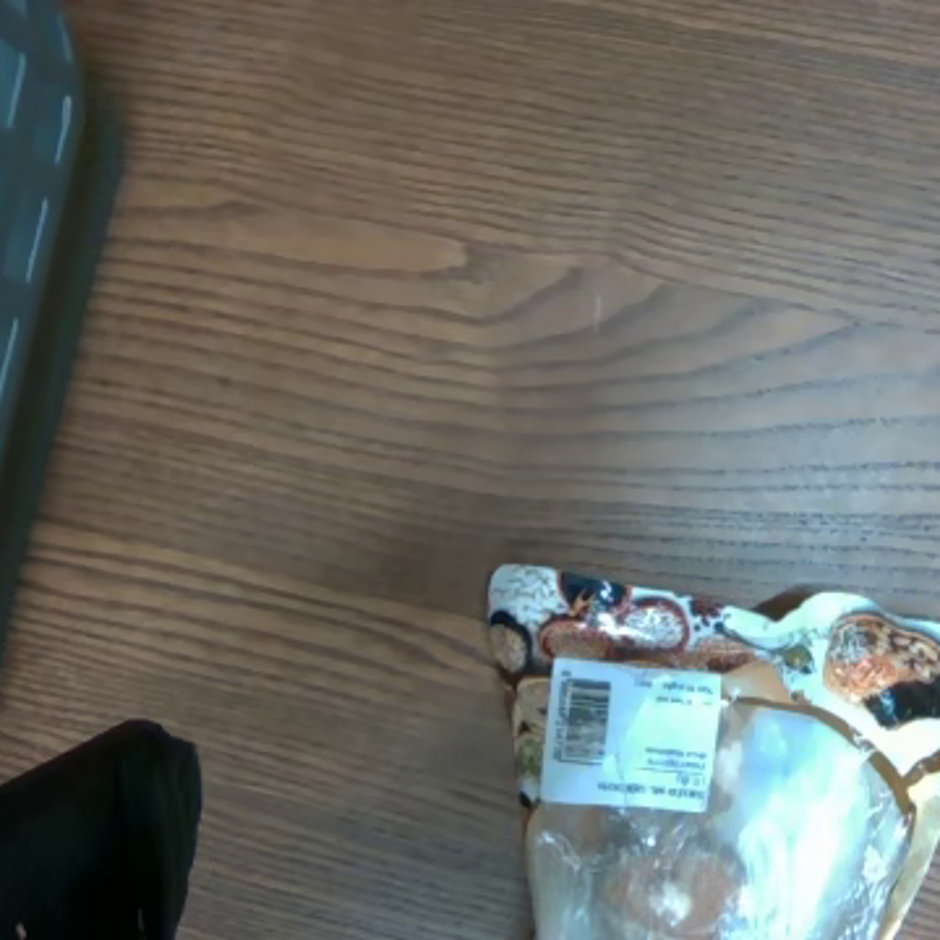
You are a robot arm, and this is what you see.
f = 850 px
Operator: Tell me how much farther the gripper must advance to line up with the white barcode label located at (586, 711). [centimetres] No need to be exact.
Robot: About 12 centimetres.
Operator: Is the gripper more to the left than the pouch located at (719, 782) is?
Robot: Yes.
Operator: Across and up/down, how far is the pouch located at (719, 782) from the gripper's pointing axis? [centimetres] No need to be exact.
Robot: Right by 4 centimetres; down by 12 centimetres.
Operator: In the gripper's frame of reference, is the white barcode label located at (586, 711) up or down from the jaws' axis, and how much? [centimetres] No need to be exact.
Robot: Down by 10 centimetres.
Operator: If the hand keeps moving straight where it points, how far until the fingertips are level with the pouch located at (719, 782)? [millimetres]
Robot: About 112 millimetres.
